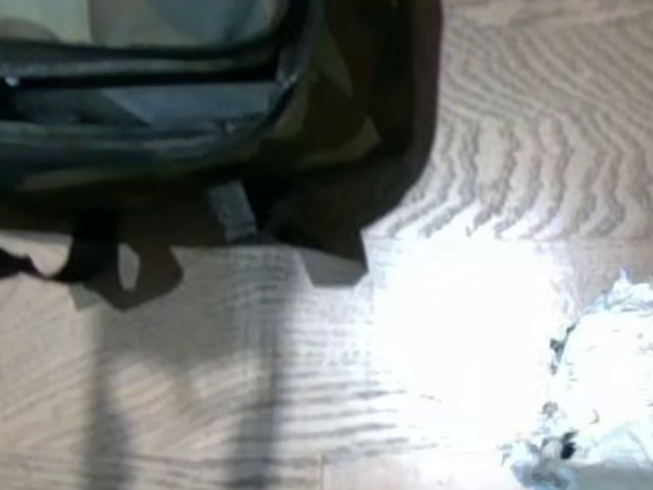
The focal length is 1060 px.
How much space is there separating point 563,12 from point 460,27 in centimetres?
6.7

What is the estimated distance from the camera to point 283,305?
0.688m

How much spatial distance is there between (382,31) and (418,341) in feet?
0.605

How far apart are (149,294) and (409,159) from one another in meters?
0.185

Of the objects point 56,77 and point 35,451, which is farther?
point 35,451

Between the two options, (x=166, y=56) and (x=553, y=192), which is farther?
(x=553, y=192)

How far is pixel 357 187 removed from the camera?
2.273ft

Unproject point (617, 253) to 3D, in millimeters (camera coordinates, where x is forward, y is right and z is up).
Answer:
(636, 178, -3)

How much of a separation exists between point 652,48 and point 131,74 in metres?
0.315

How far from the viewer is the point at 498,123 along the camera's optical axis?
675mm

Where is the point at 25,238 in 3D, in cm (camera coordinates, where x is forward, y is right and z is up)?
(73.6, -18.3, 0.1)

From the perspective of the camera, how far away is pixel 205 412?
689 millimetres

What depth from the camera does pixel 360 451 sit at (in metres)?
0.658

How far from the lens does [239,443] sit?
26.75 inches

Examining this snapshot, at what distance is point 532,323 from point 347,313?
11.6 cm

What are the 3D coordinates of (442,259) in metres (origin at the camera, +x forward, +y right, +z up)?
(0.668, 0.073, -0.009)

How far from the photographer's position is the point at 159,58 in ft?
1.765

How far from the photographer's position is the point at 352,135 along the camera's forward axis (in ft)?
2.017

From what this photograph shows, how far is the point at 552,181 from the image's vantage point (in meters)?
0.658

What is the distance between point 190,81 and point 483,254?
0.212 metres
